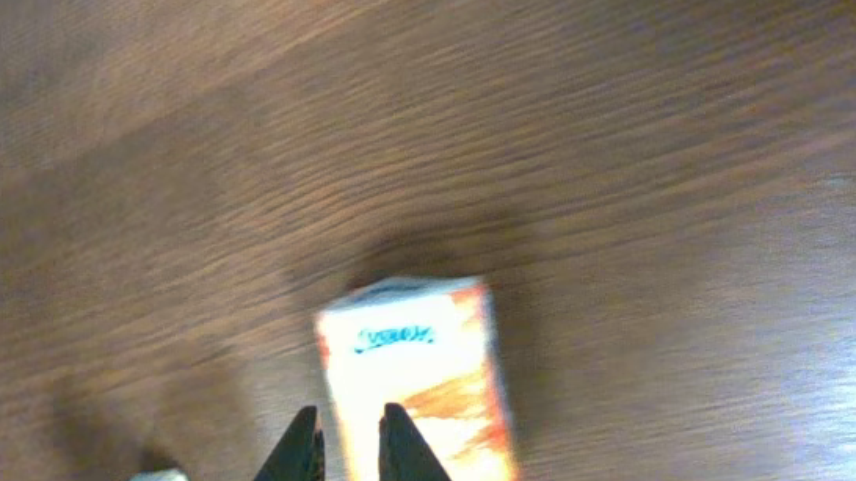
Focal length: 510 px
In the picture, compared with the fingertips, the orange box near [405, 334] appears higher.
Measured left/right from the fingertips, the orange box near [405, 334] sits 1.6 cm right.
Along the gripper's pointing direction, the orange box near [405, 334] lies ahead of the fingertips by 5.9 cm.
